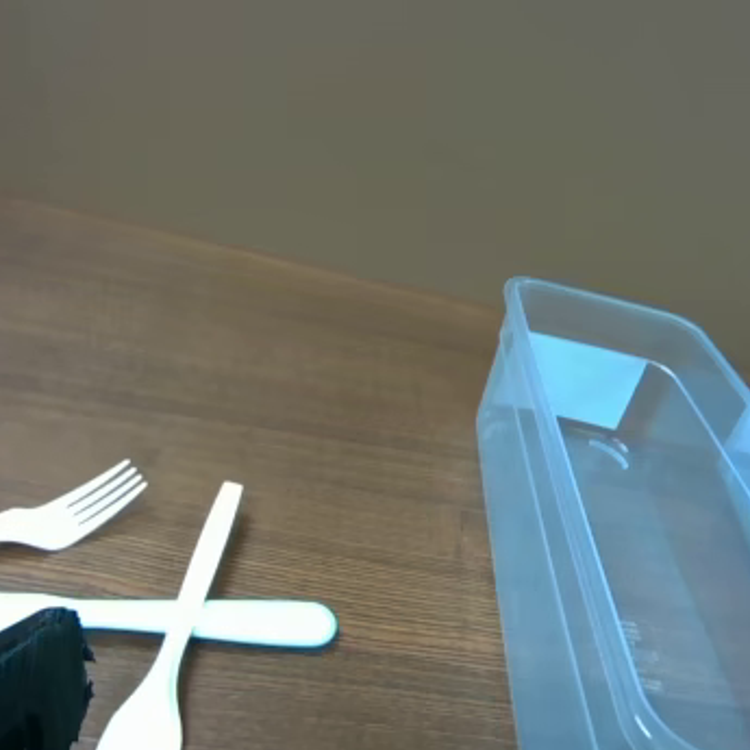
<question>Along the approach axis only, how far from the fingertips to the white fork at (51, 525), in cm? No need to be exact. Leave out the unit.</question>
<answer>18</answer>
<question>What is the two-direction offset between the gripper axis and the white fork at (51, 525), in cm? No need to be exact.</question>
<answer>left by 16, down by 11</answer>
